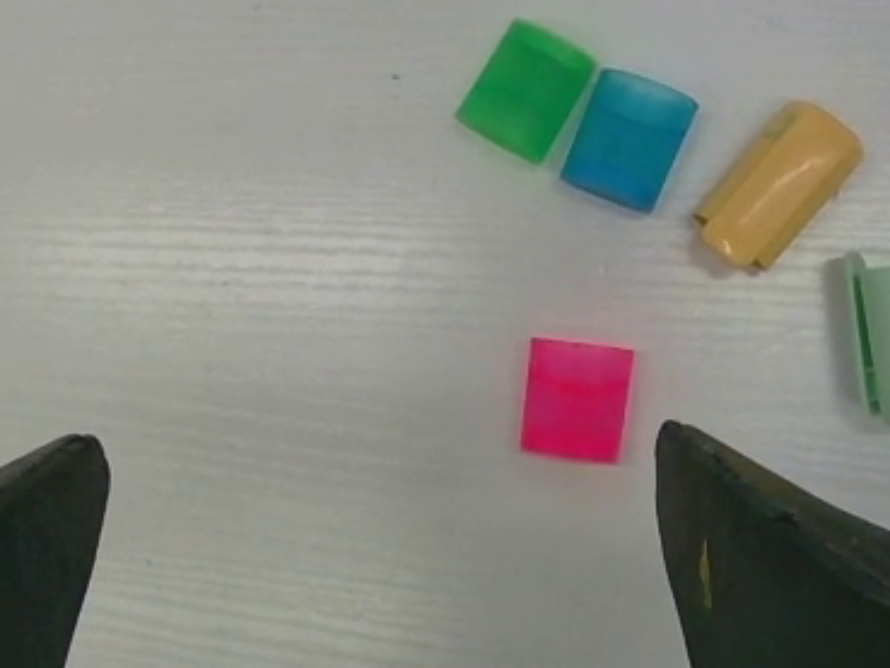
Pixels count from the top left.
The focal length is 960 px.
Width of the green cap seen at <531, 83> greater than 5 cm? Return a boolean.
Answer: False
